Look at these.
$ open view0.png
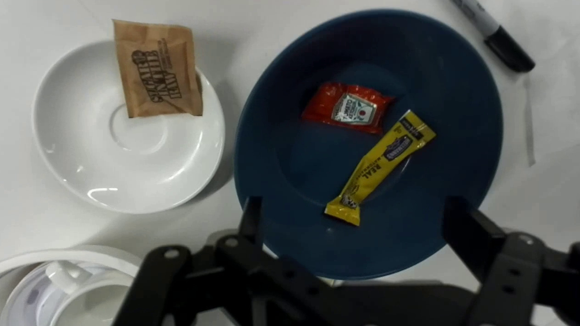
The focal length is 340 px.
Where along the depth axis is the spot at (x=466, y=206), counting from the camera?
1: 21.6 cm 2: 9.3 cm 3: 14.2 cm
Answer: 3
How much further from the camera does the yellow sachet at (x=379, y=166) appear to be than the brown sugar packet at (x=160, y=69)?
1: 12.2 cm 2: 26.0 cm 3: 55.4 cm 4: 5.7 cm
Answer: 4
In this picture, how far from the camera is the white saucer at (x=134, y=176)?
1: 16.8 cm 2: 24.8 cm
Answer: 2
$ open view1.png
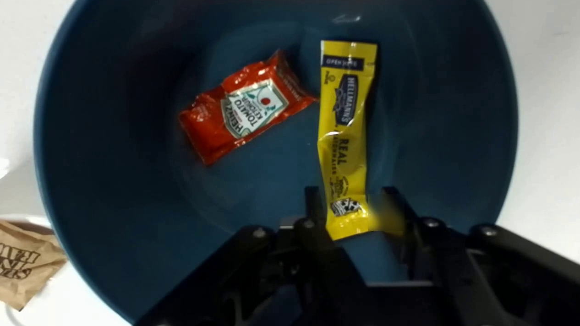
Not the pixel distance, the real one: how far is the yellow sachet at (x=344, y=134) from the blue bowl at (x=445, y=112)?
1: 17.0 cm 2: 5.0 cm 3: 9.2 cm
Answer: 2
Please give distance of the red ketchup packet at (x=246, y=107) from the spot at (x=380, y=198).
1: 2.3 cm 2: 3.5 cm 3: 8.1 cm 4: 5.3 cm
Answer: 3
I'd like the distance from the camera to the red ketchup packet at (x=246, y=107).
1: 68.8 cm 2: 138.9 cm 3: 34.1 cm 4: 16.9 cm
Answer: 4
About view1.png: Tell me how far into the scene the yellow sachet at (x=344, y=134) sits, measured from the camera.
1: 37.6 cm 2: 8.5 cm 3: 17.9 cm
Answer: 3
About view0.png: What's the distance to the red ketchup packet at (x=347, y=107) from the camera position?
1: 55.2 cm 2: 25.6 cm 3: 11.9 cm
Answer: 2
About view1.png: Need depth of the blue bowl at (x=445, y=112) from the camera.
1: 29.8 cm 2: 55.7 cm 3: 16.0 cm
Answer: 3
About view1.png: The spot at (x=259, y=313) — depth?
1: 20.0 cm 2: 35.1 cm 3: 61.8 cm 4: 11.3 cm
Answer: 4
